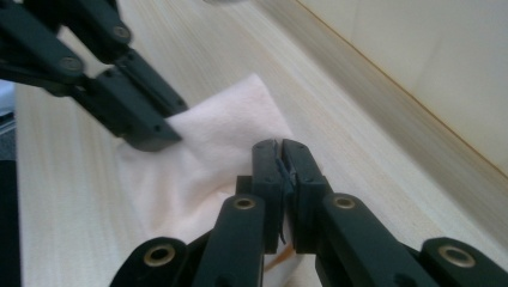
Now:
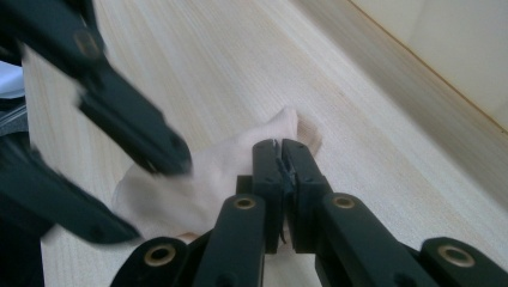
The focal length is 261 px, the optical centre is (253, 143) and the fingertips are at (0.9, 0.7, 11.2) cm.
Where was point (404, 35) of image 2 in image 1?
[408, 83]
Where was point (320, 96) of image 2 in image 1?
[328, 139]
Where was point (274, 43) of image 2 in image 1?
[279, 83]
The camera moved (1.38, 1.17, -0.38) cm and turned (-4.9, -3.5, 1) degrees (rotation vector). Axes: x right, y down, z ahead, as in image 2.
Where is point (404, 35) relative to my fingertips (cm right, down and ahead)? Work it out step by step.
In image 1: (408, 83)
Lens distortion: small
Corrected for the turn = (408, 83) rotated by (4.9, 3.5, -1) degrees = (433, 53)
Shift in x = 433 - 404 = 29 px
Pixels from centre = 433 - 253 = 180 px
Depth = (focal length × move right - pixels from centre × move ahead) / shift = (261 × 1.38 - 180 × (-0.38)) / 29 = (360.18 - (-68.4)) / 29 = 428.58 / 29 = 14.8 cm
Right of the camera = (x - centre x) × depth / focal length = (404 - 253) × 14.8 / 261 = 8.6 cm
Down from the camera = (y - centre y) × depth / focal length = (35 - 143) × 14.8 / 261 = -6.1 cm
From the fingertips = (right, down, depth) - fingertips = (8.6, -6.1, 14.8) - (0.9, 0.7, 11.2) = (7.7, -6.8, 3.6) cm
Between the fingers? no
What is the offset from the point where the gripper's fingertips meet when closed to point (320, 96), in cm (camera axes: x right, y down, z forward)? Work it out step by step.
In image 1: (328, 139)
Lens distortion: small
Corrected for the turn = (328, 139) rotated by (4.9, 3.5, -1) degrees = (346, 115)
Shift in x = 346 - 320 = 26 px
Pixels from centre = 346 - 253 = 93 px
Depth = (focal length × move right - pixels from centre × move ahead) / shift = (261 × 1.38 - 93 × (-0.38)) / 26 = (360.18 - (-35.34)) / 26 = 395.52 / 26 = 15.2 cm
Right of the camera = (x - centre x) × depth / focal length = (320 - 253) × 15.2 / 261 = 3.9 cm
Down from the camera = (y - centre y) × depth / focal length = (96 - 143) × 15.2 / 261 = -2.7 cm
From the fingertips = (right, down, depth) - fingertips = (3.9, -2.7, 15.2) - (0.9, 0.7, 11.2) = (3.0, -3.4, 4.0) cm
Between the fingers? no
